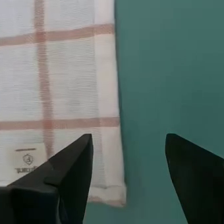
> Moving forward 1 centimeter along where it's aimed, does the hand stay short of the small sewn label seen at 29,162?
Yep
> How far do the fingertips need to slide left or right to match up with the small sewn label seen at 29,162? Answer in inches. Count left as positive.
+2.6
